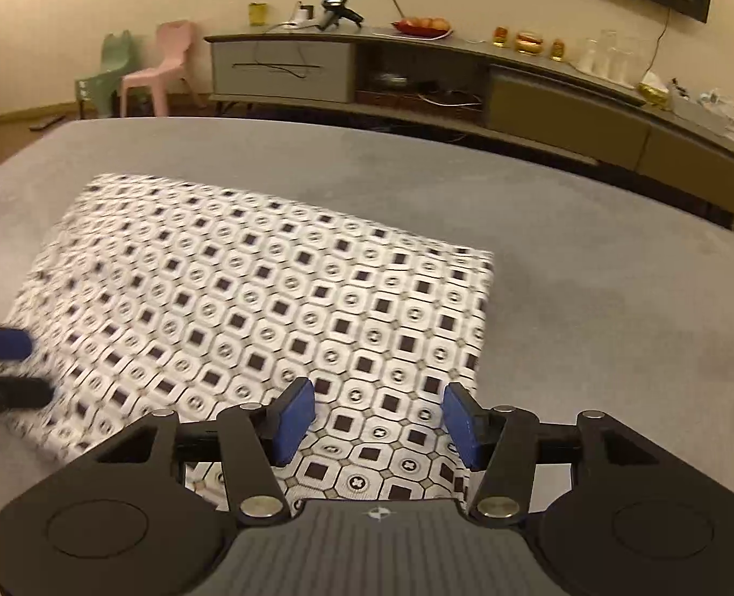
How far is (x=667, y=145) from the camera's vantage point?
114.6 cm

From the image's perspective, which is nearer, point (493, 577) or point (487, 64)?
point (493, 577)

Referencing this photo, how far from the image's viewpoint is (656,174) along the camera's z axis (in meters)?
1.241

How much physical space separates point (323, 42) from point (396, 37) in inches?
10.69

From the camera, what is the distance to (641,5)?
101.3cm

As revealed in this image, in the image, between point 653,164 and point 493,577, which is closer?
point 493,577

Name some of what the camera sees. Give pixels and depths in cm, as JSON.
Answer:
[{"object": "long low sideboard", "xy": [492, 85], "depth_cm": 123.5}, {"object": "pink chair", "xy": [161, 69], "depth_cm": 160.5}]

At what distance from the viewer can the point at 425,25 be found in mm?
1301

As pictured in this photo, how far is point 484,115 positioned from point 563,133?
12.20 inches

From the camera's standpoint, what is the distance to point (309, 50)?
1.285m

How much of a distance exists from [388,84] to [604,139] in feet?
2.835

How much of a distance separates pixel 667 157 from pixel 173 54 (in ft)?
7.844

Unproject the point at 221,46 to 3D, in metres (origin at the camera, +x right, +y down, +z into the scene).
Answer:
(-0.615, -1.032, 1.335)

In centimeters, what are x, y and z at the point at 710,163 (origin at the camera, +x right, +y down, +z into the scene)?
(138.1, -55.9, 110.7)

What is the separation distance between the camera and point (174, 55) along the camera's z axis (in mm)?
1665

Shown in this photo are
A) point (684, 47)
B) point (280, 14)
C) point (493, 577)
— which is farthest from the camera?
point (280, 14)

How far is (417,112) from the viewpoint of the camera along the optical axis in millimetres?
1365

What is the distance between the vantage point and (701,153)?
3.609 ft
